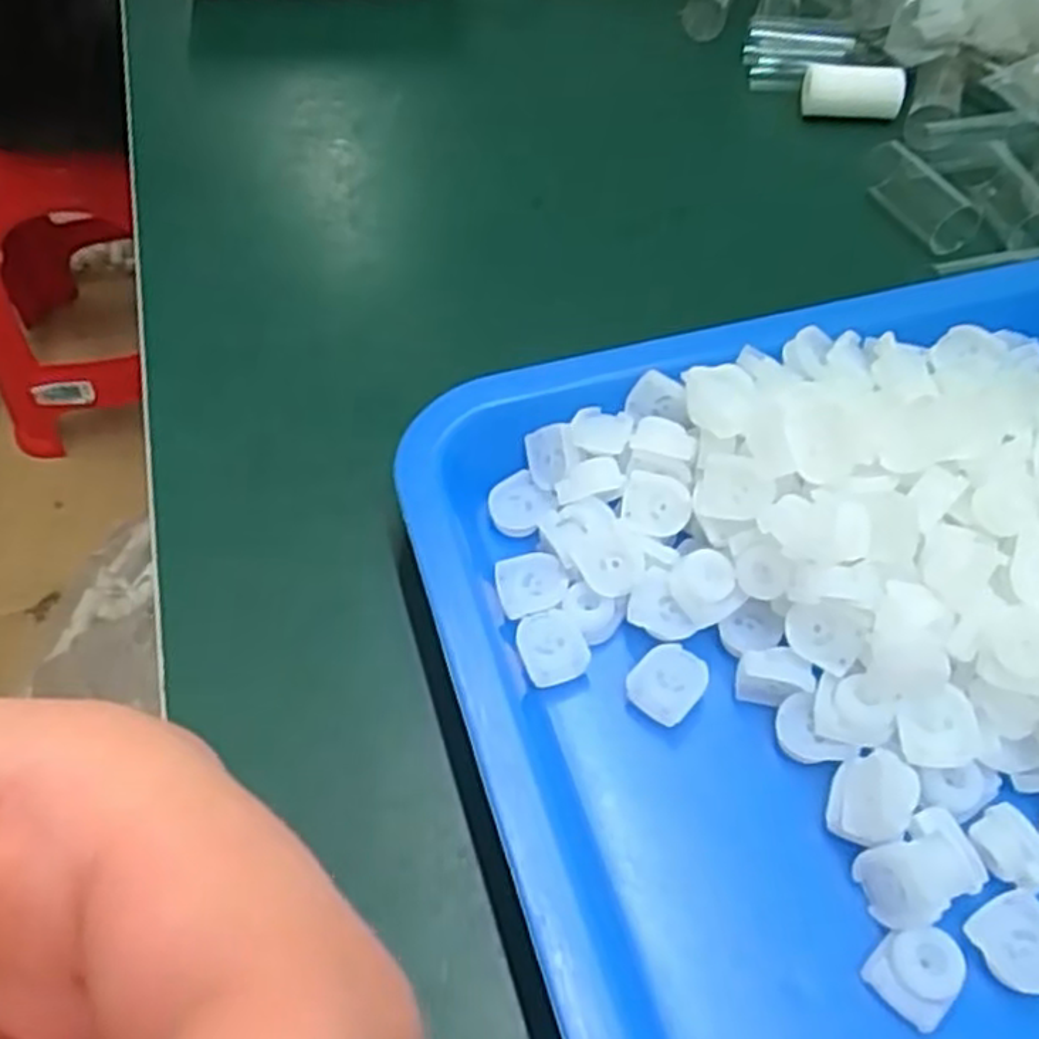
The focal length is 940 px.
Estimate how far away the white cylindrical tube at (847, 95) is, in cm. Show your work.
Endpoints: (801, 89), (905, 93)
Real size ≈ 4.7 cm
Size in pixels = √((905 - 801)² + (93 - 89)²) = 104 px
Depth = focal length × real size / size in pixels = 940 × 4.7 / 104 = 42.5 cm
